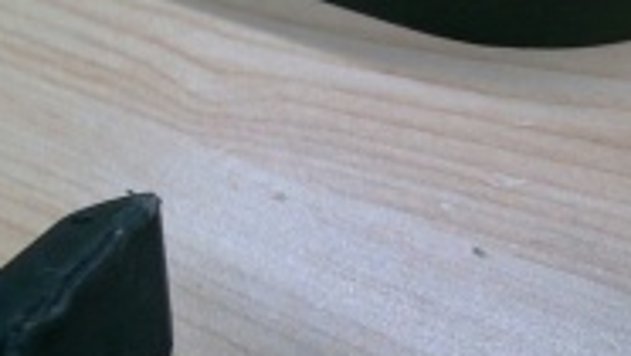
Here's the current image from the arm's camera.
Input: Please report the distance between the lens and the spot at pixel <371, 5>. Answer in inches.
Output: Roughly 6.6 inches.
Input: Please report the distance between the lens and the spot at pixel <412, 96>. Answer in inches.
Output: Roughly 6.2 inches.
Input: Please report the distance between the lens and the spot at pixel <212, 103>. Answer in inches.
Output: Roughly 6.3 inches.
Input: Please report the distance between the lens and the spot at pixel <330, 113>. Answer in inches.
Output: Roughly 6.1 inches.
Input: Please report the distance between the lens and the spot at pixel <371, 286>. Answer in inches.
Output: Roughly 5.2 inches.
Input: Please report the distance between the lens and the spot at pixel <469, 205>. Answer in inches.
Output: Roughly 5.5 inches.
